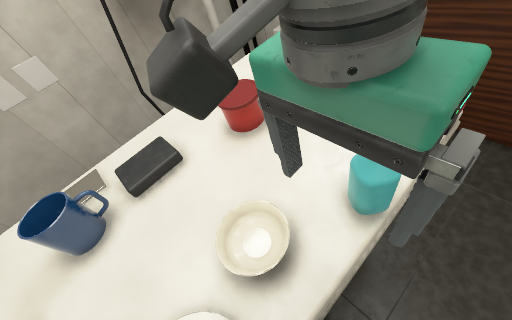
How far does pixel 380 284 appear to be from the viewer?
3.603ft

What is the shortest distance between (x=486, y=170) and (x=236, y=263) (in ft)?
5.274

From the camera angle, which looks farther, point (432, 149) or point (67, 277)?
point (67, 277)

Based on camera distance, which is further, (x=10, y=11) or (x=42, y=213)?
(x=10, y=11)

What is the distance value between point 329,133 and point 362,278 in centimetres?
124.7

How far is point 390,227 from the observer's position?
4.072 ft

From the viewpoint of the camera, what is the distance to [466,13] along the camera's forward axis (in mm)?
1093

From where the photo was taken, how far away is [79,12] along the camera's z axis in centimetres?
137.2

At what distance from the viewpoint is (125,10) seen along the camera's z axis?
1515 mm

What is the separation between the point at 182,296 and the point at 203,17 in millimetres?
2046

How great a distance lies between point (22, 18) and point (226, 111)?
1484mm

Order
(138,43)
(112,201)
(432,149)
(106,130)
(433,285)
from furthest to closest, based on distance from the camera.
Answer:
(106,130) → (138,43) → (433,285) → (112,201) → (432,149)

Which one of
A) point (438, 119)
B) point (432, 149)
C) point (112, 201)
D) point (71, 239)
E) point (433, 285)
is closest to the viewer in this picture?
point (438, 119)

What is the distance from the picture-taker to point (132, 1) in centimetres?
151.9

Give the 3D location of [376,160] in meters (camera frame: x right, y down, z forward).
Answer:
(0.066, 0.000, 0.127)

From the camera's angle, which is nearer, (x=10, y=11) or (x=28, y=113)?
(x=10, y=11)

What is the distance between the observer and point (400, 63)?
0.099 metres

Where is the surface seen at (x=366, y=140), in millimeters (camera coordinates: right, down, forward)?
(58, -10, 122)

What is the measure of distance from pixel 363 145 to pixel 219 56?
8.8 cm

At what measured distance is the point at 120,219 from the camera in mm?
537

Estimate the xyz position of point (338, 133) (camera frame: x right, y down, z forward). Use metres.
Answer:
(0.048, -0.015, 0.135)

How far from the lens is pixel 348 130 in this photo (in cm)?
12.7

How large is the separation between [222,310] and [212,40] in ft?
1.320
